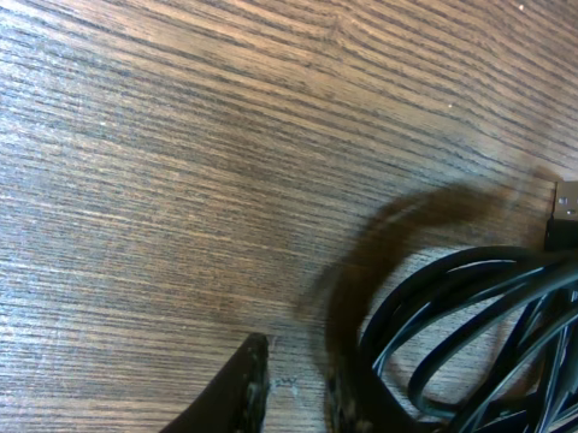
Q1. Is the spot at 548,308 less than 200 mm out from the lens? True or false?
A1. true

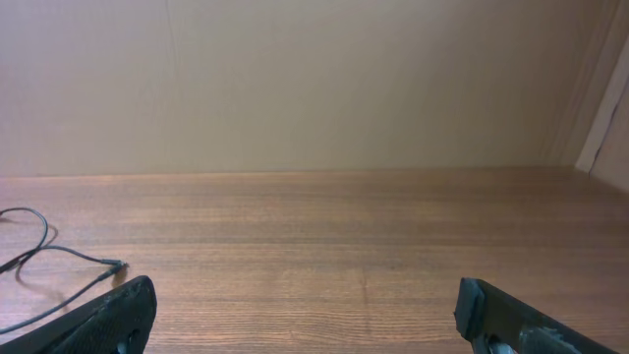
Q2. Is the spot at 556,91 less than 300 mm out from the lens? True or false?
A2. false

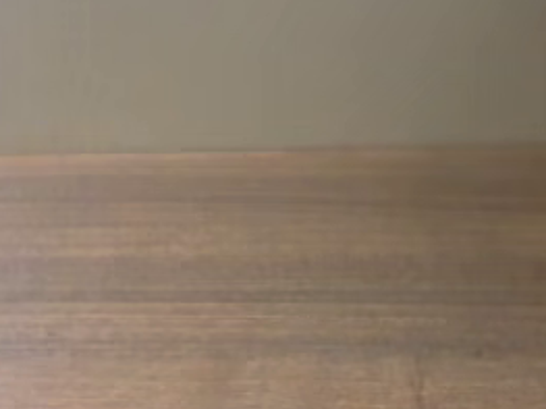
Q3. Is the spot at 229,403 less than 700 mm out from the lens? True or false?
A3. true

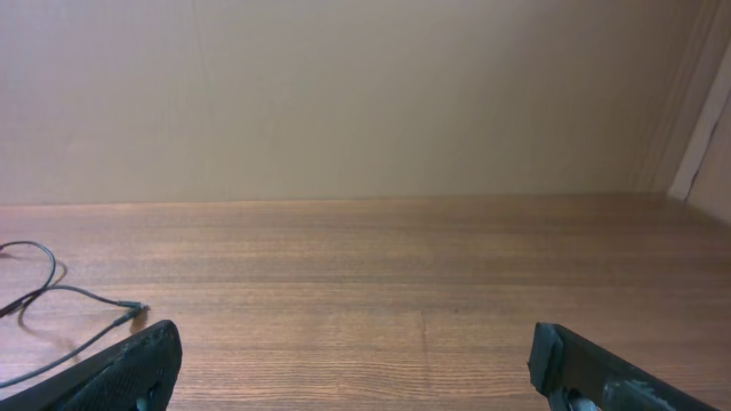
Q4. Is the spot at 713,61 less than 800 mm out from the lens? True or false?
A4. true

